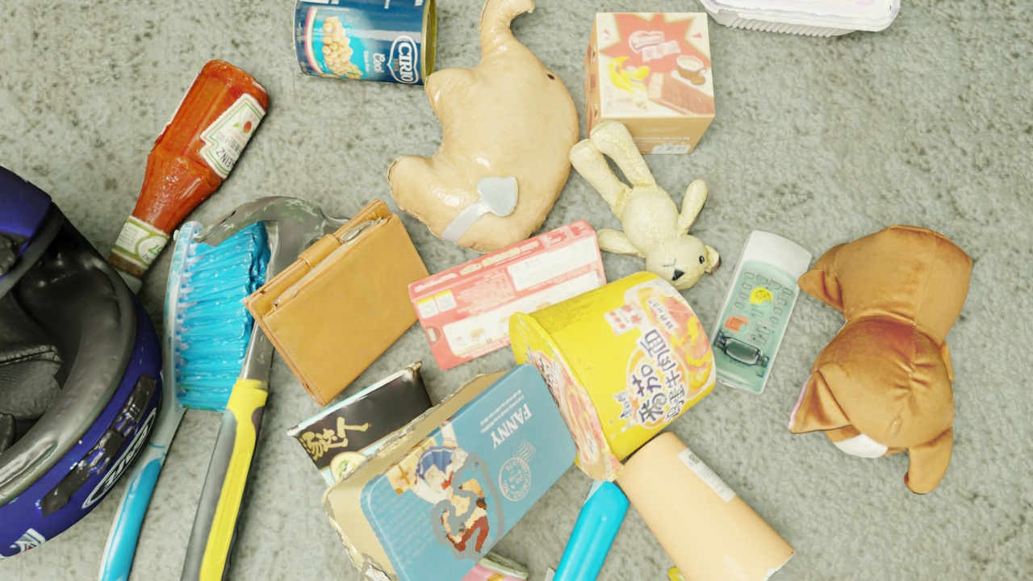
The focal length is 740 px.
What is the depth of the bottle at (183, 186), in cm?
61.0
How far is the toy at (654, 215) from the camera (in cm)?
59.9
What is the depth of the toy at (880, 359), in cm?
57.3
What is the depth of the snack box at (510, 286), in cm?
59.4
